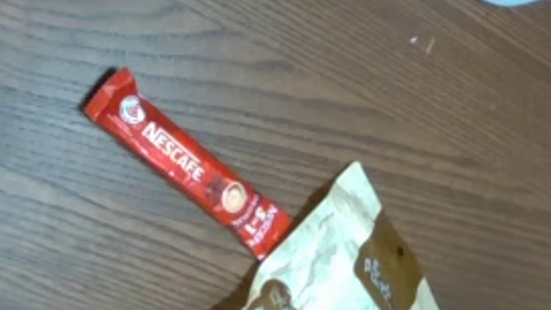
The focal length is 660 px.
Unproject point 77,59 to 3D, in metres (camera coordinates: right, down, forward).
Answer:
(-0.108, -0.052, 0.354)

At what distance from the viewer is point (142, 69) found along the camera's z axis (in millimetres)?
375

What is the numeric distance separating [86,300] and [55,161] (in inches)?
3.27

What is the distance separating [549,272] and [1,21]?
0.487 meters

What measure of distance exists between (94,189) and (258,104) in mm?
118

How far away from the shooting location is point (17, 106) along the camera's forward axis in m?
0.337

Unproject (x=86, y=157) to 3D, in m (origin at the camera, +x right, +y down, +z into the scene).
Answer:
(-0.106, 0.001, 0.359)

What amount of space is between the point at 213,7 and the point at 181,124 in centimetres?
7.3

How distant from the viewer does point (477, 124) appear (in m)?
0.527

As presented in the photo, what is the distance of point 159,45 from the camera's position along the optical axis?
379mm

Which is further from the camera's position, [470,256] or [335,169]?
[470,256]

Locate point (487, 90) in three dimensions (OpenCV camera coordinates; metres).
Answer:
(0.159, -0.048, 0.529)

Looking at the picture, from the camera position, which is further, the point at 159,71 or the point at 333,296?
the point at 333,296

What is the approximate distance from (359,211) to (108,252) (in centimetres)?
17.6

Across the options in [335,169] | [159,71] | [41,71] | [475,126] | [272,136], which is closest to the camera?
[41,71]

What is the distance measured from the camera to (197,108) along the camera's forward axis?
1.298 ft

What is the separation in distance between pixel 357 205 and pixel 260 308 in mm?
100

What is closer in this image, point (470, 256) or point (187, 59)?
point (187, 59)

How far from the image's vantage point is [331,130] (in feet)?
1.480

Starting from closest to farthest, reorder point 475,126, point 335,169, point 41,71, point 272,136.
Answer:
point 41,71
point 272,136
point 335,169
point 475,126

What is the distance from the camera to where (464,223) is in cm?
52.9

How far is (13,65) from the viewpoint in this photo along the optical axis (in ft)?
1.099

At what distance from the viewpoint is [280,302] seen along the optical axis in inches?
16.60
